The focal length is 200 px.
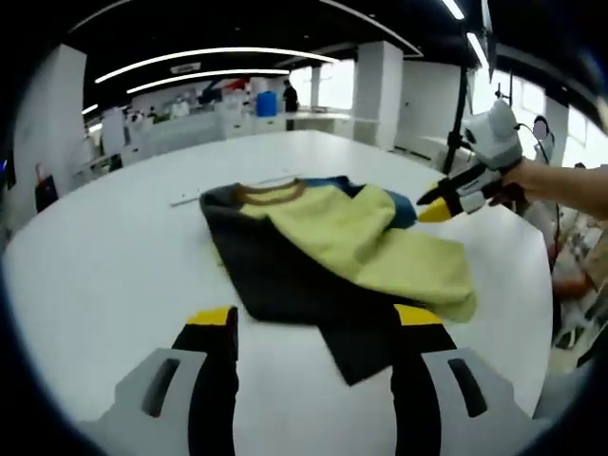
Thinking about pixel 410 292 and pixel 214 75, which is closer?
pixel 410 292

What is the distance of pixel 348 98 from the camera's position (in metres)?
4.22

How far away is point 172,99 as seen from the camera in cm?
379.9

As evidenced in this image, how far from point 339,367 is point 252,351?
0.07 m

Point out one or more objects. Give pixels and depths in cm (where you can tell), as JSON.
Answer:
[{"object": "garment", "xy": [323, 251], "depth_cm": 18.1}, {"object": "wide white worktop", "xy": [114, 256]}]

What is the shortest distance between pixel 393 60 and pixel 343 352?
183.35 inches

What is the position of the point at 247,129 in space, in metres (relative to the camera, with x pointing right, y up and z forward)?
(-0.726, 1.058, 2.001)

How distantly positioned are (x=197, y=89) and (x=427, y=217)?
639.7 centimetres

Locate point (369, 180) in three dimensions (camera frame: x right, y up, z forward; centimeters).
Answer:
(12.4, 9.4, 42.2)

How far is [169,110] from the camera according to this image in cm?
385.6

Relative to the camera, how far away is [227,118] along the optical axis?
1.83m

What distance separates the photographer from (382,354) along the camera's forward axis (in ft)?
0.42

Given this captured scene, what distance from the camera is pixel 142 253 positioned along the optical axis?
0.20 m

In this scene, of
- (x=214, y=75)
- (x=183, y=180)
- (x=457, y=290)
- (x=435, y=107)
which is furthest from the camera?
(x=214, y=75)

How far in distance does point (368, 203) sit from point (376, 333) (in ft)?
0.49

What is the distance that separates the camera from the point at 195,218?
27.6cm

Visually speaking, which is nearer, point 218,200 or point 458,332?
point 458,332

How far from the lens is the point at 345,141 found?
780 millimetres
